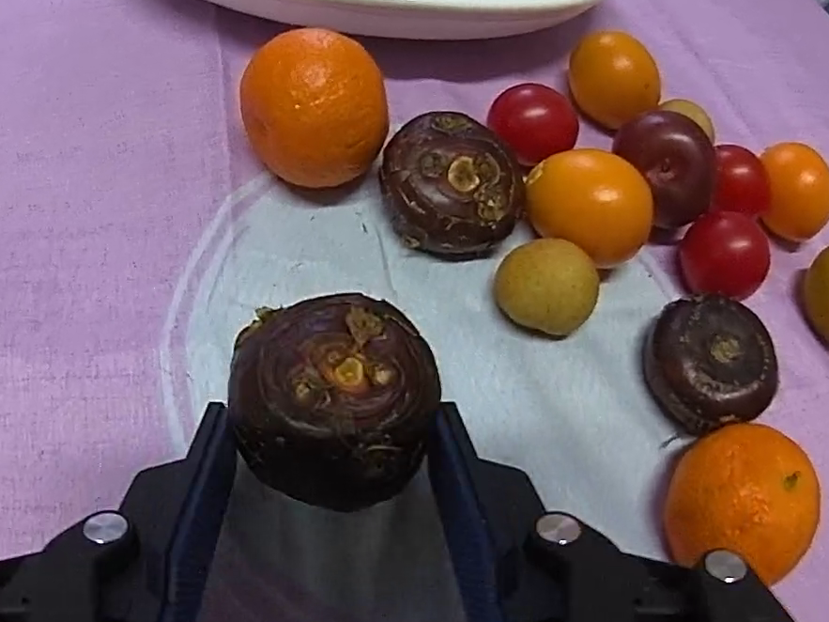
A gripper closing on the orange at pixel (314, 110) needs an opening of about 3.9 cm.
